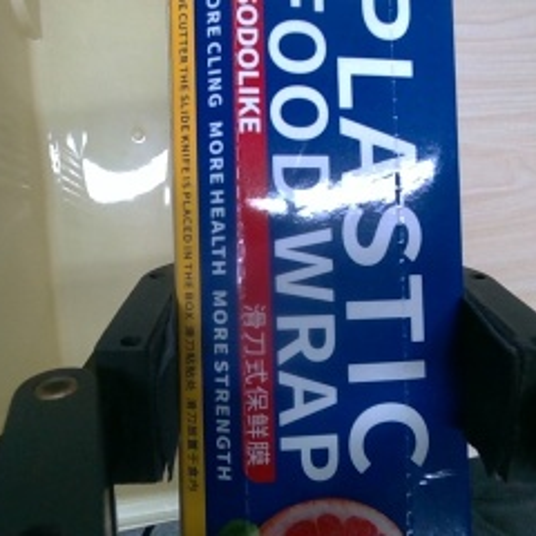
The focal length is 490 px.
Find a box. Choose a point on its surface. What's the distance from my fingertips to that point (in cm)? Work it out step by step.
Where the fingertips would meet: pixel (305, 300), depth ≈ 11.4 cm
Box: pixel (313, 112), depth ≈ 8.7 cm
Ahead = object depth - fingertip depth = 8.7 - 11.4 = -2.7 cm
Right of the fingertips ≈ -0.1 cm
Down from the fingertips ≈ -3.6 cm
Distance = √(ahead² + right² + down²) = √((-2.7)² + (-0.1)² + (-3.6)²) = 4.5 cm
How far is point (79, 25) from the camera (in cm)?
34.7
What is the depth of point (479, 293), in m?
0.088
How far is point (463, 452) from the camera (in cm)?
8.6
